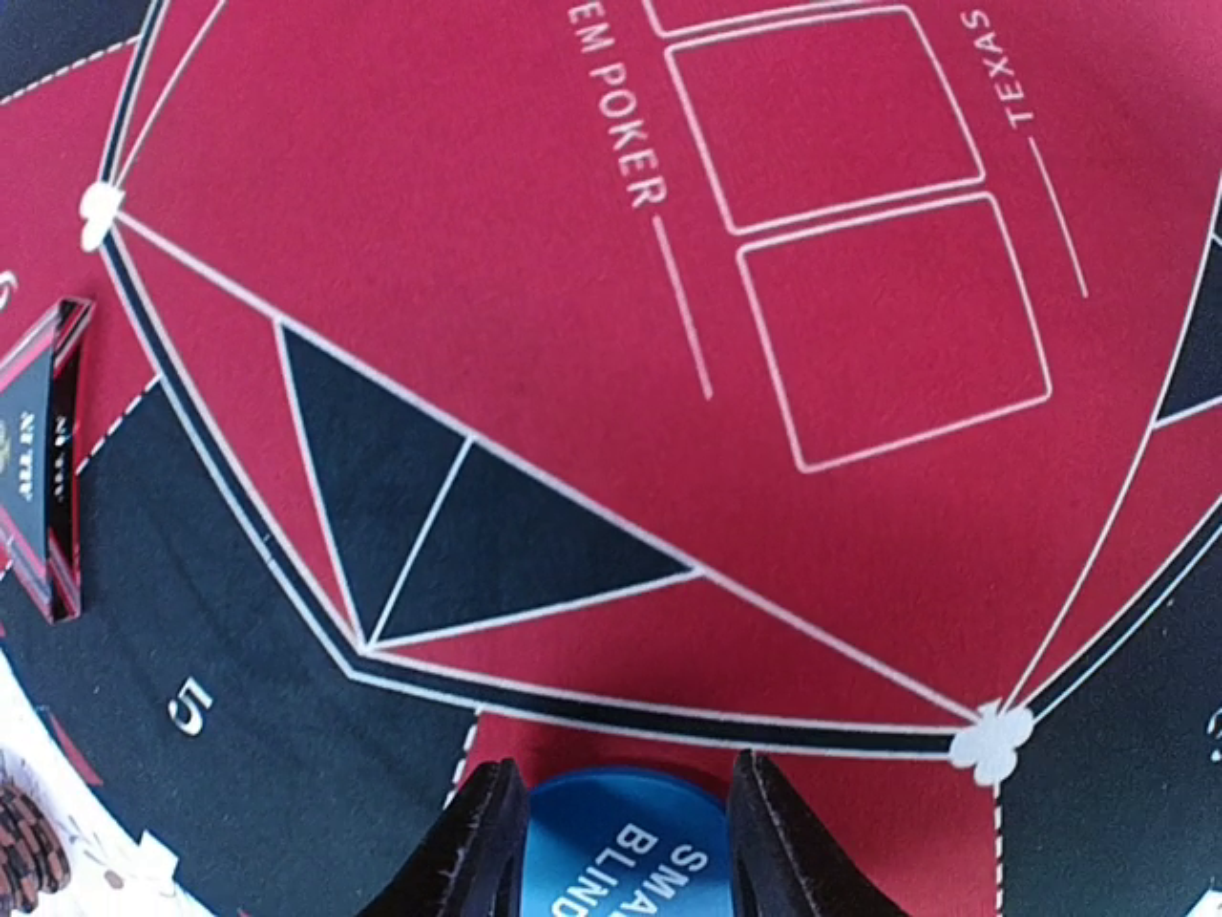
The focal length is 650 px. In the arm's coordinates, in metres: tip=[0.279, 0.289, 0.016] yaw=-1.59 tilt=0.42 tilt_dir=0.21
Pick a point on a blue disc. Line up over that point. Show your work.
Blue disc: at (621, 841)
Going straight down, the gripper lands at: (625, 778)
Gap right in the picture ≈ -0.001 m
Gap up in the picture ≈ -0.013 m
Picture right, in the arm's axes = (cos(yaw), sin(yaw)) = (cos(-1.59), sin(-1.59)) = (-0.019, -1.000)
Picture up, in the arm's axes = (-sin(yaw), cos(yaw)) = (1.000, -0.019)
Move = gap right × picture right + gap up × picture up = -0.001 × (-0.019, -1.000) + (-0.013) × (1.000, -0.019) = (-0.013, 0.001) m
Target = tip + move = (0.279, 0.289) + (-0.013, 0.001) = (0.266, 0.290) m
Length of the move = √((-0.013)² + 0.001²) = 0.013 m
Lined up before moving (within 0.02 m)? 0.013 < 0.02, so yes
